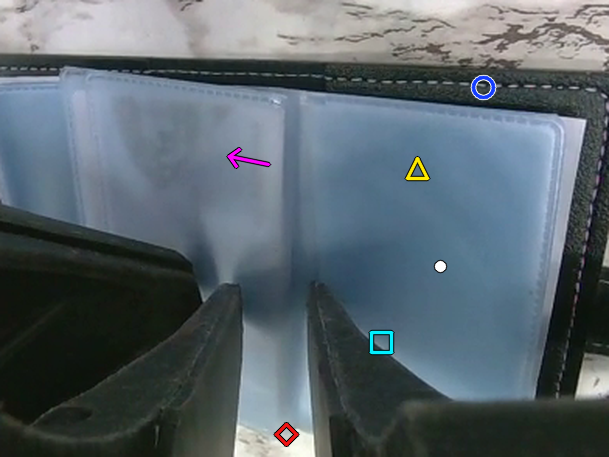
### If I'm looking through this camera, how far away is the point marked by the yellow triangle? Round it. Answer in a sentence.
I'd say 0.12 meters.

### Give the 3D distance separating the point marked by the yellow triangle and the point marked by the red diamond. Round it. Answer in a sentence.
It's about 0.09 meters.

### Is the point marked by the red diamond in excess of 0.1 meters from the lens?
yes

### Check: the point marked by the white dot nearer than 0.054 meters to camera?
no

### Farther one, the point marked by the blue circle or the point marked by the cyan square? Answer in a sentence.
The more distant is the point marked by the cyan square.

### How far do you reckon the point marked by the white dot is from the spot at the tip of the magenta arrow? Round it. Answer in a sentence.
They're about 0.05 meters apart.

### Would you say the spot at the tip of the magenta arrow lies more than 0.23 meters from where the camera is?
no

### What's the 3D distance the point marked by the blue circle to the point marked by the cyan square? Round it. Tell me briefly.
Estimated: 0.06 meters.

